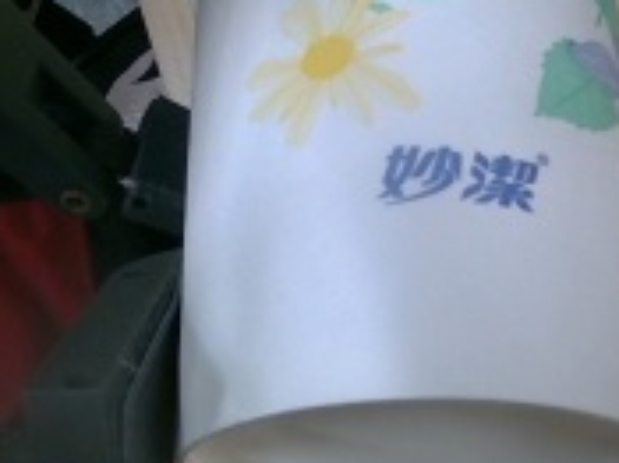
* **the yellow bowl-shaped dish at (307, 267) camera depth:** not found
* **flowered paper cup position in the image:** (412, 189)
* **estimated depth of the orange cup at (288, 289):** orange cup not found
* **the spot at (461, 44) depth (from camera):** 6.9 centimeters
